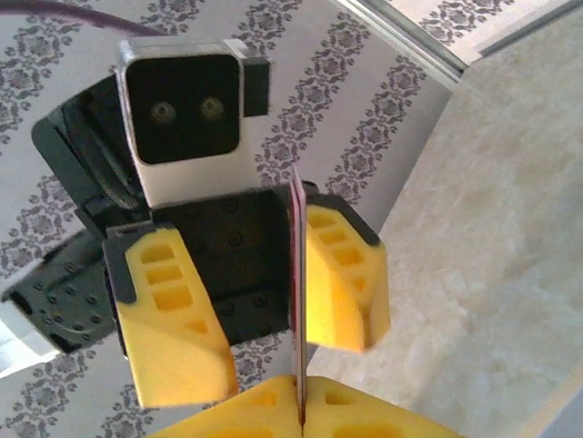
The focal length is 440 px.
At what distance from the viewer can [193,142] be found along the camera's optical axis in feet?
0.581

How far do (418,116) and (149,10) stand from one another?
506mm

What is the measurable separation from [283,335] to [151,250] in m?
0.651

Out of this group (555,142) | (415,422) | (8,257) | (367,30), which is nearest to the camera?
(415,422)

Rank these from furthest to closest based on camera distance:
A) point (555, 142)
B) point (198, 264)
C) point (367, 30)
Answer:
1. point (367, 30)
2. point (555, 142)
3. point (198, 264)

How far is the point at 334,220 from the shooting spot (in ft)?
0.561

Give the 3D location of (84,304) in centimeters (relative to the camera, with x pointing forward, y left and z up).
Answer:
(25.8, 12.3, -5.1)

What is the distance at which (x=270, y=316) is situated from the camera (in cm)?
20.1

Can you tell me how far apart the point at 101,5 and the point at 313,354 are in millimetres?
663

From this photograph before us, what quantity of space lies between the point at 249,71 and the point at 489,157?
18.28 inches

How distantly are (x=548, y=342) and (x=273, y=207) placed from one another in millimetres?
269

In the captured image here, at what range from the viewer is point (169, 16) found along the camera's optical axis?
73.3cm

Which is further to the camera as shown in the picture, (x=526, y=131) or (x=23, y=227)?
(x=23, y=227)

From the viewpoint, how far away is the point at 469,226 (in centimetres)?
51.0

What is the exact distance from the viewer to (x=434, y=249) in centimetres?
55.1

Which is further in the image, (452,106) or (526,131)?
(452,106)

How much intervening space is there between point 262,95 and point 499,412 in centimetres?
31.3

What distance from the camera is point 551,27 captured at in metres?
0.581

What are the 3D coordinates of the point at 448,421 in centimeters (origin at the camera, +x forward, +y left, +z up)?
(38.0, -14.0, -18.1)

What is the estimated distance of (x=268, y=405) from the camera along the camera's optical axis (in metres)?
0.077

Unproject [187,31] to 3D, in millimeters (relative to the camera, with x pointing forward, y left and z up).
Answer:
(740, 174, 312)

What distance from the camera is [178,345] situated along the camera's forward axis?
0.385 ft

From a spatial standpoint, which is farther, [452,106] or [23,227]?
[452,106]
